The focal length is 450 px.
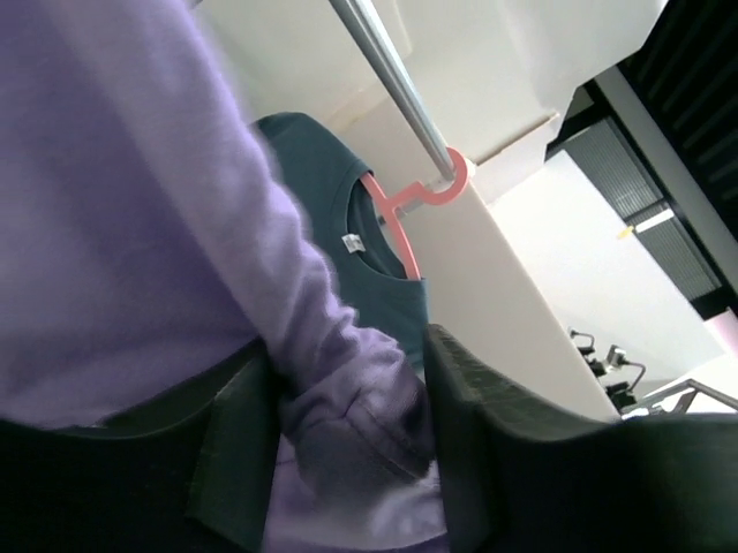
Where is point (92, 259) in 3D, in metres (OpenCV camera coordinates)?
(-0.083, -0.007, 0.133)

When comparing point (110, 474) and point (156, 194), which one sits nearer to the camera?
point (110, 474)

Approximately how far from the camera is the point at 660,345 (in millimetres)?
1789

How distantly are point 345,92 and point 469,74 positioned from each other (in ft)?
1.177

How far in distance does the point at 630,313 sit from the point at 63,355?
6.712ft

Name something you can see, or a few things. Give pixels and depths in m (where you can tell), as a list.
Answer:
- pink hanger (392, 212)
- metal rail (392, 75): 0.320 m
- teal shirt (346, 219): 0.625 m

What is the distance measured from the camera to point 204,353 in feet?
0.446

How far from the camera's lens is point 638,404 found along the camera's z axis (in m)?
1.796

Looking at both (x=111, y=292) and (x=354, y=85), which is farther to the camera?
(x=354, y=85)

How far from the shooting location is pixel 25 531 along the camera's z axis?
0.134 feet

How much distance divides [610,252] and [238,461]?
6.783 ft

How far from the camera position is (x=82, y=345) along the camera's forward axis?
0.439 feet

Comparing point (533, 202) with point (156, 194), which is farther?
point (533, 202)

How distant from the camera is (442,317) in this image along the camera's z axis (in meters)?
0.790

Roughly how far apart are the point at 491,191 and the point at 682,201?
2.497 meters

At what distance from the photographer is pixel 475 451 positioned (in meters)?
0.072

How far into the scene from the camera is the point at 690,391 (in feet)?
5.818

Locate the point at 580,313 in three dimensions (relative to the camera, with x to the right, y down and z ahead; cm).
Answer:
(86.8, 12.9, 187.1)
